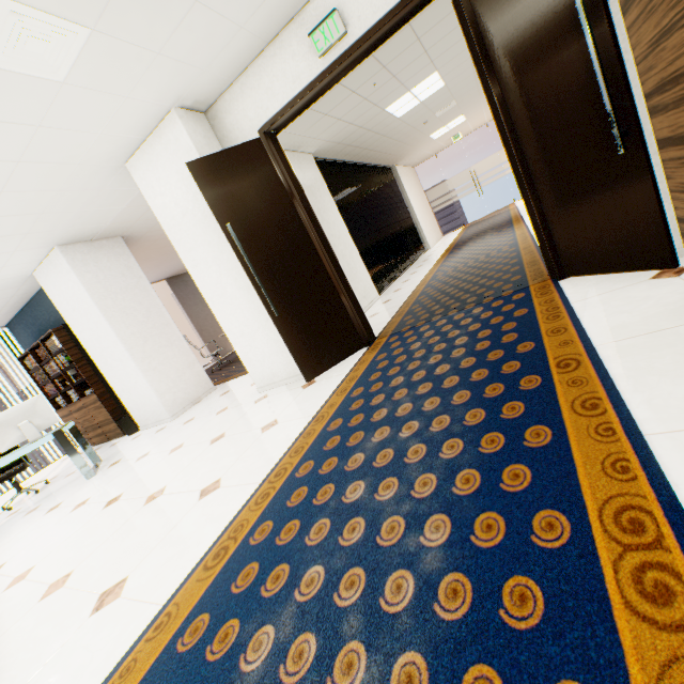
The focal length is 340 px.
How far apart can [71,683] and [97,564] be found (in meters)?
0.95

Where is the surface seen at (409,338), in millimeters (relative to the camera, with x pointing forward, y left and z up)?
(3445, -684, 38)

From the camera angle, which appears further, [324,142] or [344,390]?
[324,142]

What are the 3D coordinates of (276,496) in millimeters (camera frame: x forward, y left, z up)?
(1914, 368, -864)

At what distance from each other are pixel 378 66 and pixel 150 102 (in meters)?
3.02

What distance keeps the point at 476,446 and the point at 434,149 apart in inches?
522

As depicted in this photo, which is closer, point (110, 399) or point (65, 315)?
point (65, 315)

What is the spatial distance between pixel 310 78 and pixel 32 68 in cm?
203

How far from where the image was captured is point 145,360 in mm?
5383

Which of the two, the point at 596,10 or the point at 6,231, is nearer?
the point at 596,10

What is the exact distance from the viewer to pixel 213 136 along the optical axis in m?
3.62

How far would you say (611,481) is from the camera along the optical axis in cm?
107

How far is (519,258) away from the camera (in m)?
4.35

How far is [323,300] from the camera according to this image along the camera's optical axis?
12.3 ft

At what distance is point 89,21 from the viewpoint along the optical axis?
7.02ft

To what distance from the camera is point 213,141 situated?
3.60 meters

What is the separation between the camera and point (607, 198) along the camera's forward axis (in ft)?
7.52

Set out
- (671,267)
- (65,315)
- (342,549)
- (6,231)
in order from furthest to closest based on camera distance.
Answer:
(65,315) > (6,231) > (671,267) > (342,549)

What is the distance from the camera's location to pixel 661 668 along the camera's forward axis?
26.4 inches

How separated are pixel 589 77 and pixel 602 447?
2198 mm

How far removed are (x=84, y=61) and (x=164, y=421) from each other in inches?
184

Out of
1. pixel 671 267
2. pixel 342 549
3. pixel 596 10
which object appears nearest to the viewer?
pixel 342 549

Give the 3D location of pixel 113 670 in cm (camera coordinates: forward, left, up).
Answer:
(132, 88, -127)
